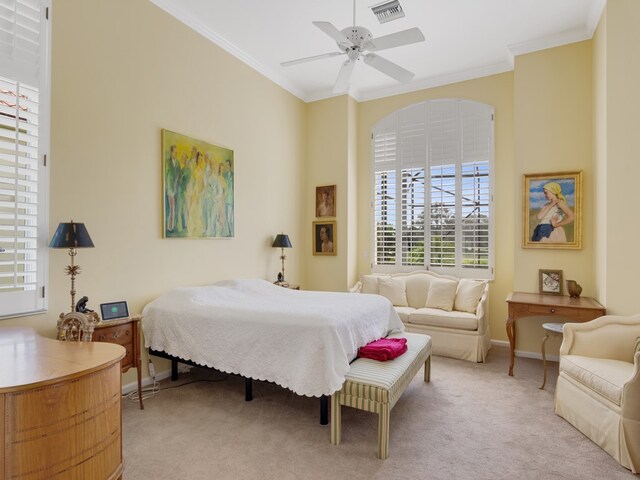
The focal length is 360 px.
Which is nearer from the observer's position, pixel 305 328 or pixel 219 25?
pixel 305 328

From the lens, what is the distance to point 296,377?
270 cm

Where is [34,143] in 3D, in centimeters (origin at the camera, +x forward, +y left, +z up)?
(278, 218, 74)

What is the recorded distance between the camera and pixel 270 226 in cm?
544

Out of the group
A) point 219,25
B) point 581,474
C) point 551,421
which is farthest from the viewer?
point 219,25

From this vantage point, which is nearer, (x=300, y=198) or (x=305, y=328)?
(x=305, y=328)

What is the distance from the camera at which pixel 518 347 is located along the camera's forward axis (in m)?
4.62

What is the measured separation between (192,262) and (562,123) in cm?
470

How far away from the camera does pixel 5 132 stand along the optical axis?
8.54 feet

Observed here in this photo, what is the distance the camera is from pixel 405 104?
5.81 meters

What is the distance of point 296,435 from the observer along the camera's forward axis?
8.87ft

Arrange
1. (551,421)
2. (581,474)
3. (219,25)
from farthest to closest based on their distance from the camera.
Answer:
(219,25) → (551,421) → (581,474)

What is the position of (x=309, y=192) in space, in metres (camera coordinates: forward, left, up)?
(6.27, 0.18, 0.82)

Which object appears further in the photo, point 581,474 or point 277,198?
point 277,198

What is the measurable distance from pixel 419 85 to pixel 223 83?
2992mm

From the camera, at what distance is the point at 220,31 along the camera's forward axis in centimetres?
432

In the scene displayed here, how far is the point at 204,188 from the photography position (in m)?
4.27

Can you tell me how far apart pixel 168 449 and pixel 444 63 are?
5.44m

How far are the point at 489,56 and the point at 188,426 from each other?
18.1 feet

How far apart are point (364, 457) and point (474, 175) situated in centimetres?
420

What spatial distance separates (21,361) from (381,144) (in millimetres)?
5389

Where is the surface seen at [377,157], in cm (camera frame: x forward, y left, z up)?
(607, -96, 137)

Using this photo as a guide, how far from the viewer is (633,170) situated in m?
3.32
